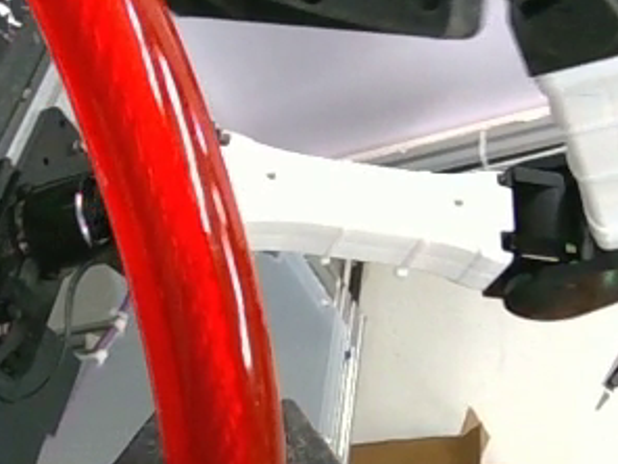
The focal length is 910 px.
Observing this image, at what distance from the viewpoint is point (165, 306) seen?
0.086 meters

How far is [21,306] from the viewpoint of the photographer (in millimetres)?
589

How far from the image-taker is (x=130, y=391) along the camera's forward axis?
26.98 inches

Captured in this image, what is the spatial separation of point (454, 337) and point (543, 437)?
46.8 centimetres

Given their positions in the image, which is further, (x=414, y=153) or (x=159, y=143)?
(x=414, y=153)

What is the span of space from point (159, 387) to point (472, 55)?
772 mm

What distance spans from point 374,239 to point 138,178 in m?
0.483

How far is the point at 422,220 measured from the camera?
1.867 feet

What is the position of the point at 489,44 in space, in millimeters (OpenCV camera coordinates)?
(156, -161, 812)

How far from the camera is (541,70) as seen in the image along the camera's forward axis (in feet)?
1.268

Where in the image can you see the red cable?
(155, 124)

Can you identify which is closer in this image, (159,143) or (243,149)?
(159,143)

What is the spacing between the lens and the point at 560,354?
2.730 meters

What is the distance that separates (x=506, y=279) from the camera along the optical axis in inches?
22.84

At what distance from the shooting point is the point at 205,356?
0.281ft

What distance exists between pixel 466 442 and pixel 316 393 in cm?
149.6

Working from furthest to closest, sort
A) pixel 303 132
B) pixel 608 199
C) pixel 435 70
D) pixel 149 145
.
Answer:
pixel 303 132 > pixel 435 70 > pixel 608 199 > pixel 149 145

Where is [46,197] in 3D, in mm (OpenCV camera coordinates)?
(-174, -23, 591)
